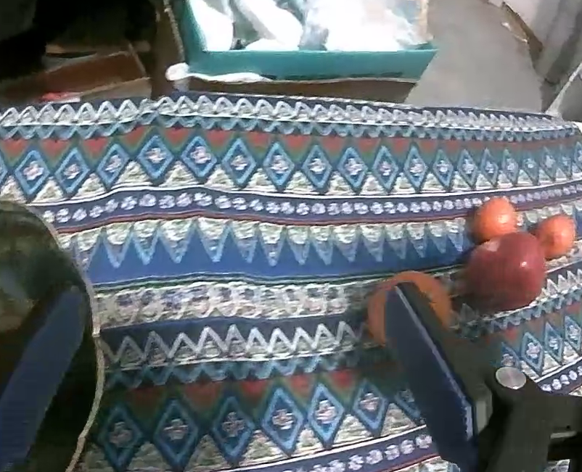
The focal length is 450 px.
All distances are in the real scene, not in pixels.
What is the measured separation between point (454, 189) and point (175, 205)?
0.917 ft

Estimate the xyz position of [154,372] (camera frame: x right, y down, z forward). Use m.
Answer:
(-0.082, 0.087, 0.261)

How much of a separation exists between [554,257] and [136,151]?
0.422 meters

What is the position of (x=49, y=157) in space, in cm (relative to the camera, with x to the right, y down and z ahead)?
(-19.5, -5.9, 31.9)

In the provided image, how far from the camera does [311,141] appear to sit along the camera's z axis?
39.3 centimetres

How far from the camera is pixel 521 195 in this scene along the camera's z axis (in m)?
0.464

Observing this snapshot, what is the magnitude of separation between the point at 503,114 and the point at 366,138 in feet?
0.706

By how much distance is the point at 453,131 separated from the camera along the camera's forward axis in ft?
1.475

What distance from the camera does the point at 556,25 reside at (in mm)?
1248

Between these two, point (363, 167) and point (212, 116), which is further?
point (363, 167)

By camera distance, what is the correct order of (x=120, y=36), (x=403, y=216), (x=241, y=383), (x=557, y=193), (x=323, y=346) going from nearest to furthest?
(x=241, y=383) < (x=323, y=346) < (x=403, y=216) < (x=557, y=193) < (x=120, y=36)

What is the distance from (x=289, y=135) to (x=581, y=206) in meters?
0.386

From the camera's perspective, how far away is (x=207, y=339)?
0.276m

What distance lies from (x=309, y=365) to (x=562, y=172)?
418 mm

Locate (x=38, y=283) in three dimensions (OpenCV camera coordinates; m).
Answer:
(-0.163, 0.036, 0.258)

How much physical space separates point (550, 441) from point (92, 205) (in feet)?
1.052

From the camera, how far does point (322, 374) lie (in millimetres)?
304

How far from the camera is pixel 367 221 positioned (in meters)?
0.387

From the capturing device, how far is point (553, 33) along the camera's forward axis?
1.274 m

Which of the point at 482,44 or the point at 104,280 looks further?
the point at 482,44

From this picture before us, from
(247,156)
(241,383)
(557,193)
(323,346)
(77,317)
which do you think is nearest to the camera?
(77,317)

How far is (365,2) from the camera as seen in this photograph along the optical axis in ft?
1.767

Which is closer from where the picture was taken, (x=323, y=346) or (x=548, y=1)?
(x=323, y=346)
